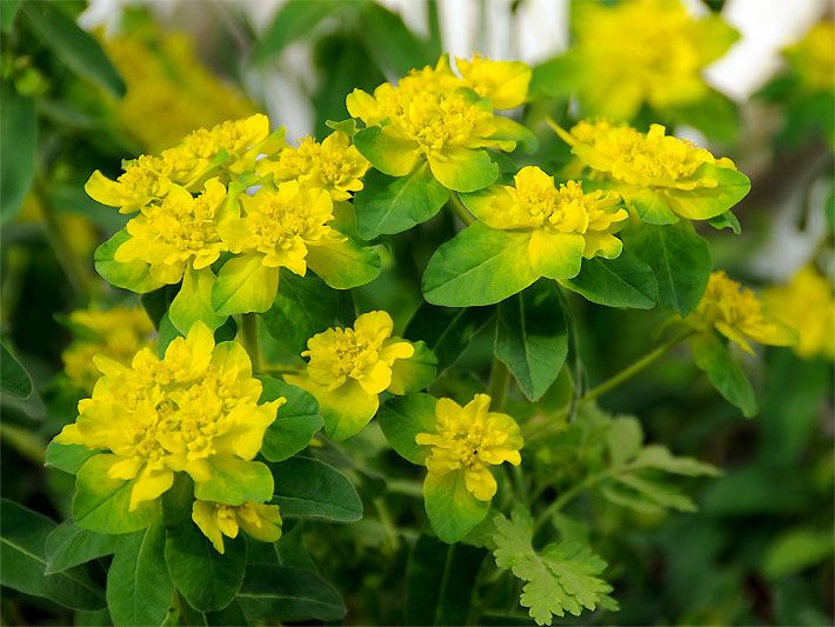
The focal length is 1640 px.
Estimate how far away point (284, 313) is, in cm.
46.2
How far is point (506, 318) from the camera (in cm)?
47.7
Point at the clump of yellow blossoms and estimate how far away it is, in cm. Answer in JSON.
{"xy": [180, 421], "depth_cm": 42.7}
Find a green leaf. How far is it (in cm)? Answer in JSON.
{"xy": [549, 571], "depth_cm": 46.9}
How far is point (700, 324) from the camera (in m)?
0.507
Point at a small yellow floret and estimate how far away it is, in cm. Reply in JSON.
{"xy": [472, 442], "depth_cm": 46.0}
